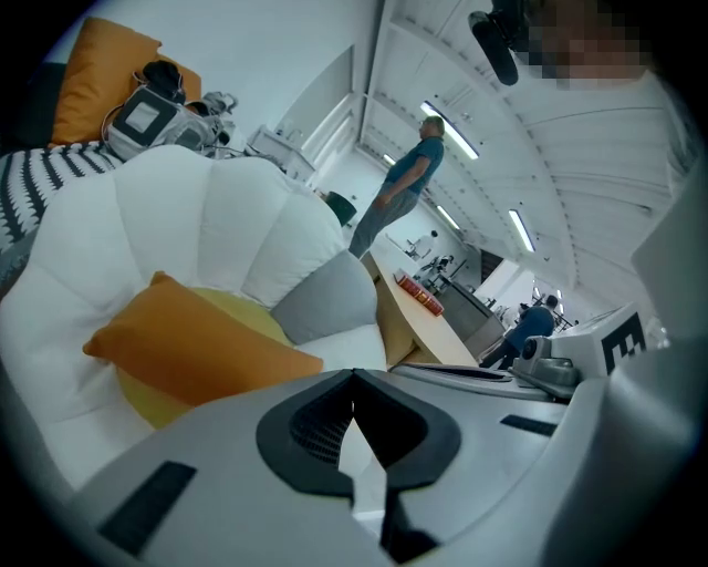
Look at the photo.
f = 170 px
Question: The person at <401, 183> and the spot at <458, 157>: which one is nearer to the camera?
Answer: The person at <401, 183>.

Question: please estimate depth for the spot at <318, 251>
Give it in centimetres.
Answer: Around 49.0 centimetres.

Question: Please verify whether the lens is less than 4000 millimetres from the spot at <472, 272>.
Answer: No.

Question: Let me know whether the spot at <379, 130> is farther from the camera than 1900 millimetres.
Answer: Yes.

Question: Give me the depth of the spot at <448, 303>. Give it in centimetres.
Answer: Around 194.7 centimetres.

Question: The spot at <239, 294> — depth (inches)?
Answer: Around 16.6 inches.

